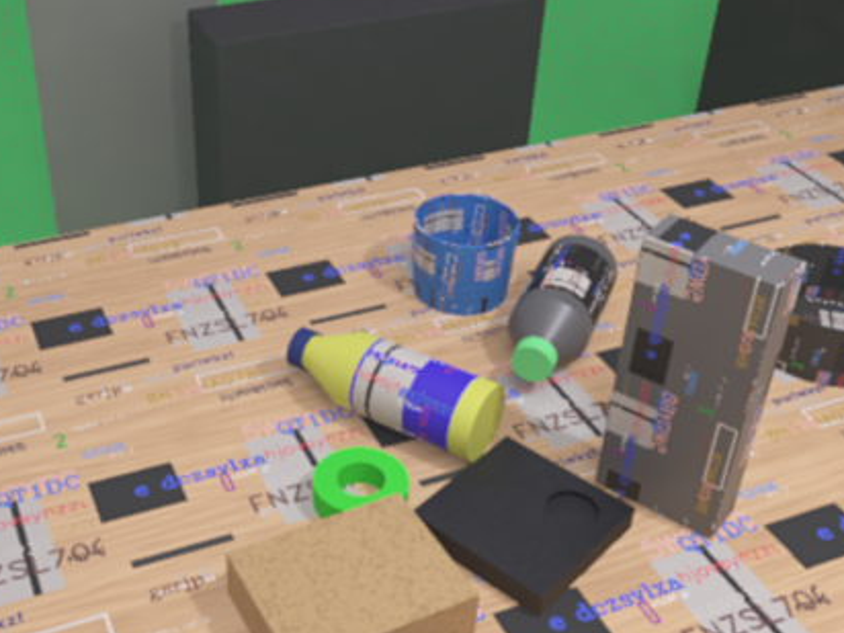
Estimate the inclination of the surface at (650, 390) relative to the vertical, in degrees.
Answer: ~0 deg
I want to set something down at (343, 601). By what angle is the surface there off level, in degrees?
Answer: ~0 deg
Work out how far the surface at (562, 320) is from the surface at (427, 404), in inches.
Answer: ~5.3 inches
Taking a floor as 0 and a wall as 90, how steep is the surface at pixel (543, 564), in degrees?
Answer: ~0 deg
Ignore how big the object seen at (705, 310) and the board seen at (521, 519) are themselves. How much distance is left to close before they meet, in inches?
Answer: ~0.7 inches
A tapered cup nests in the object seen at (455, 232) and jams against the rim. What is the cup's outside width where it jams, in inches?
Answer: ~3.2 inches
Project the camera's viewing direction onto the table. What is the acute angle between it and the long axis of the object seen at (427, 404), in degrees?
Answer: ~63 deg
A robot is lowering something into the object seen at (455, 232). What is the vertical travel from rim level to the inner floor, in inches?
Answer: ~2.5 inches
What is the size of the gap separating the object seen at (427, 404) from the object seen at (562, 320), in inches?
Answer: ~1.7 inches
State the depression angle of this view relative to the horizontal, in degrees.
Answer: ~35 deg
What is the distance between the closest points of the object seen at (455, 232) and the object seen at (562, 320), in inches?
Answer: ~0.7 inches
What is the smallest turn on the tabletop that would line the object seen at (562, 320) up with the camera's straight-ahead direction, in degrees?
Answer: ~18 deg
